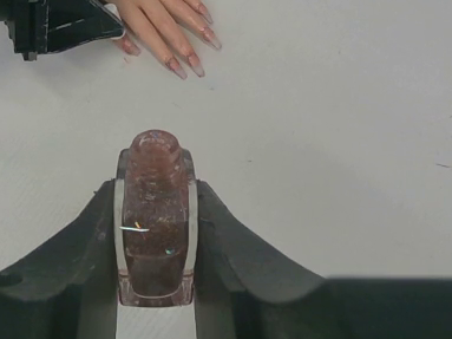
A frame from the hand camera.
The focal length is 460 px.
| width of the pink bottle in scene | 20 mm |
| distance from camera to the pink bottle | 111 mm |
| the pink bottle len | 46 mm |
